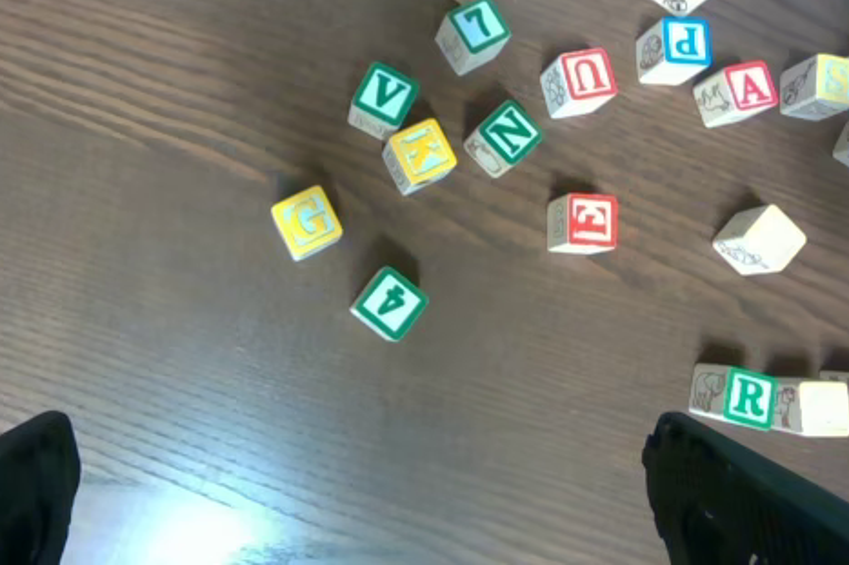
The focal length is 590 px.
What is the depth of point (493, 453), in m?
0.34
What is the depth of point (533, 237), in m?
0.36
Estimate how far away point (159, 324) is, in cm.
33.3
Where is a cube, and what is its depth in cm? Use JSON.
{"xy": [759, 240], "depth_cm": 34.3}
